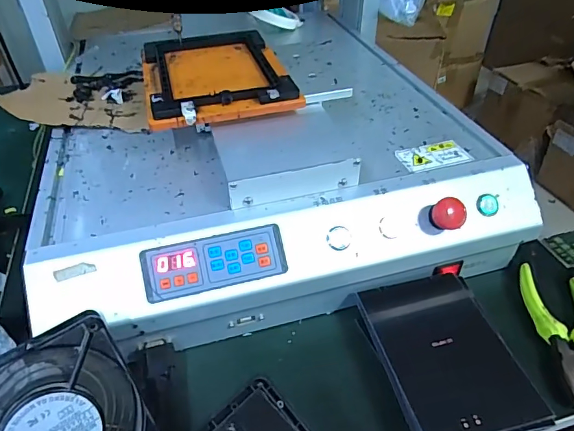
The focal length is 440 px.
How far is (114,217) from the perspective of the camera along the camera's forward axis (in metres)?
0.377

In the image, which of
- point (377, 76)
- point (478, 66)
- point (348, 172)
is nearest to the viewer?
point (348, 172)

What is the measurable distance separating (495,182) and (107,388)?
38.6cm

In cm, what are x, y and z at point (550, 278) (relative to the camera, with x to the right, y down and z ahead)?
(28.5, 6.8, 47.6)

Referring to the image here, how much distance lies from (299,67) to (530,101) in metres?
1.693

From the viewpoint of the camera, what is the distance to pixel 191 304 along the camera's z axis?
35.4 centimetres

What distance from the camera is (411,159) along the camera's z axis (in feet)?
1.427

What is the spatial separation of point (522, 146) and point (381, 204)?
175.2 cm

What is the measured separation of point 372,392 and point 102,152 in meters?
0.354

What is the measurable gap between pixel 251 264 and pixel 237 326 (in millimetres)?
80

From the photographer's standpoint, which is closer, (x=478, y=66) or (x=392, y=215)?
(x=392, y=215)

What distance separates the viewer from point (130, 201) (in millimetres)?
394

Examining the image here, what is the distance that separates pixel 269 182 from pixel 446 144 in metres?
0.203

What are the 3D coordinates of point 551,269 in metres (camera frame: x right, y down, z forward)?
(0.288, 0.058, 0.479)

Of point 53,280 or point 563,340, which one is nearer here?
point 53,280

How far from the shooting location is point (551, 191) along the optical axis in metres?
1.776

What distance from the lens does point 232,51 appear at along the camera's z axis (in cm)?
52.7

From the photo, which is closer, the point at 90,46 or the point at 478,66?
the point at 90,46

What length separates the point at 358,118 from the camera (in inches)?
19.42

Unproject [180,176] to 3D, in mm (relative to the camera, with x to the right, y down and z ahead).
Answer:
(-103, -37, 420)

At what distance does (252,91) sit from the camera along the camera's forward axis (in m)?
0.427

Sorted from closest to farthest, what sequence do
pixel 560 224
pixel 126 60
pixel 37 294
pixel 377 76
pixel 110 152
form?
pixel 37 294
pixel 110 152
pixel 377 76
pixel 126 60
pixel 560 224

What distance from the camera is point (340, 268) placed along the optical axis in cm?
37.8
